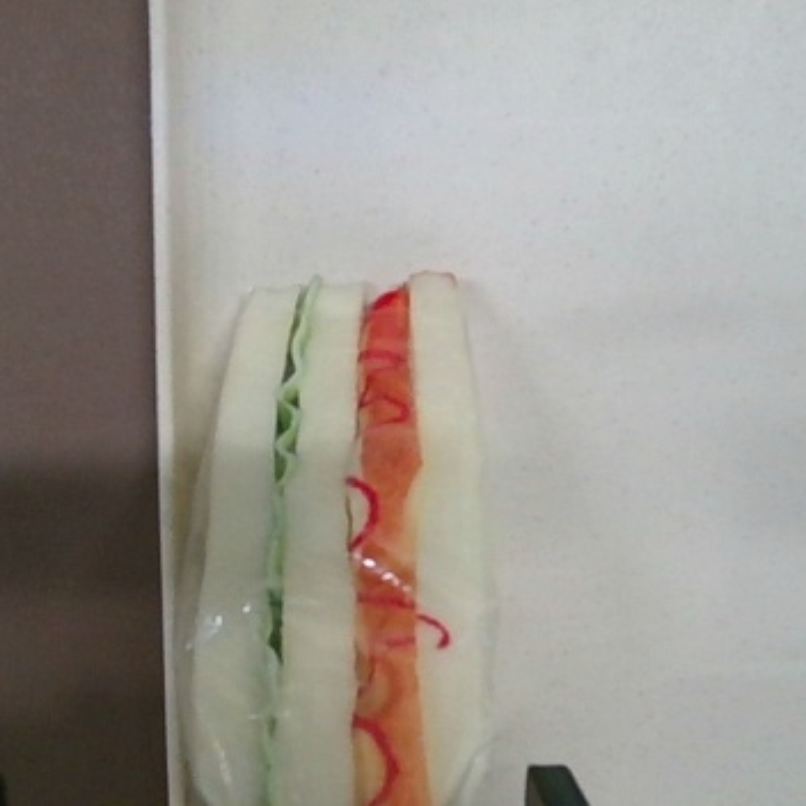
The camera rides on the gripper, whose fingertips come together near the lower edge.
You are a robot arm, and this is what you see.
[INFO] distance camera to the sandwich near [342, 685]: 0.139 m
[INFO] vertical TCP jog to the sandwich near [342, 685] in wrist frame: up by 0.025 m
